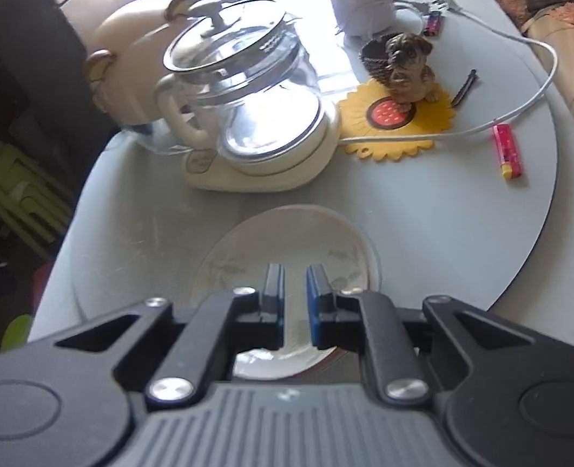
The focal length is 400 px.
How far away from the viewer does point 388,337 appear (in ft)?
0.254

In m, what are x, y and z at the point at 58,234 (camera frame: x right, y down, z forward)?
(-1.062, 0.037, 1.662)

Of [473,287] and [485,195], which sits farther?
[485,195]

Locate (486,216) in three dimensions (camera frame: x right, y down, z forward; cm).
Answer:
(21.6, -1.3, 39.7)

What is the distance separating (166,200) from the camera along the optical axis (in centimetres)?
59.9

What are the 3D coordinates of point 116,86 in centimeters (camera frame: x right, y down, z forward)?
(-27.0, -22.3, 56.0)

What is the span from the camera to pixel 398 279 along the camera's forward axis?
399 millimetres

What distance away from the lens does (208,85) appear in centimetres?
39.2

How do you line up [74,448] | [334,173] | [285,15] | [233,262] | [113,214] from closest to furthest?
1. [74,448]
2. [285,15]
3. [233,262]
4. [334,173]
5. [113,214]

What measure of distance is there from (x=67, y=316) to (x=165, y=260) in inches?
8.54

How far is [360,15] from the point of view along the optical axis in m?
0.618

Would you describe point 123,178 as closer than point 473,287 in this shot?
No

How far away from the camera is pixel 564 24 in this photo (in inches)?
40.10

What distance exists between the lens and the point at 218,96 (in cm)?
39.7

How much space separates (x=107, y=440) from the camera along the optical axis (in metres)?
0.046

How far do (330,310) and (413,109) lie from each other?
19.12 inches

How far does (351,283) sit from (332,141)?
19.6cm

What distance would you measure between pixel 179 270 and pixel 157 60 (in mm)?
312

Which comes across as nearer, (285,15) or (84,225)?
(285,15)

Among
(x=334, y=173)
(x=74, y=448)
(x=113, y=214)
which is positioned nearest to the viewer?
(x=74, y=448)

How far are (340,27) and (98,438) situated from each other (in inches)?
29.60

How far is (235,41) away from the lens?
37.5 centimetres
